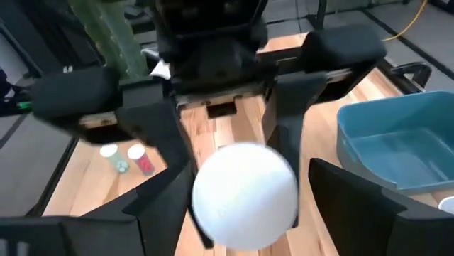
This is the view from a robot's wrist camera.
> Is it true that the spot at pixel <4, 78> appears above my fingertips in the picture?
yes
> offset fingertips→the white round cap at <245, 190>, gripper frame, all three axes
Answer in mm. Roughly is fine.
left 4 mm, down 7 mm, back 9 mm
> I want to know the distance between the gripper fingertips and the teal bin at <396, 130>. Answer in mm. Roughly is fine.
419 mm
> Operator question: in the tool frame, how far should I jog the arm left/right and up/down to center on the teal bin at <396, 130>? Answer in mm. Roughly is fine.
right 287 mm, down 94 mm
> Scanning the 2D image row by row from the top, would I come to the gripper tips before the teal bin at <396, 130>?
no
